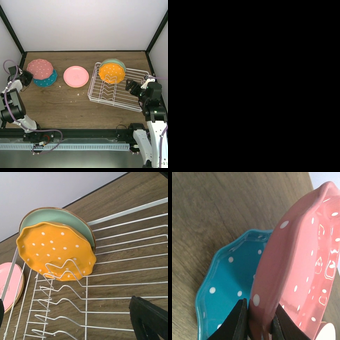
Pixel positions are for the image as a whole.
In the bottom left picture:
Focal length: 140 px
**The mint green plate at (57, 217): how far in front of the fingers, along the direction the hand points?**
0.230 meters.

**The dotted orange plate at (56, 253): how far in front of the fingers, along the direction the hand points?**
0.240 meters.

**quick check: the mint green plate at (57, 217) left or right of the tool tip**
Left.

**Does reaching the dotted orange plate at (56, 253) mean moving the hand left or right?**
Left.

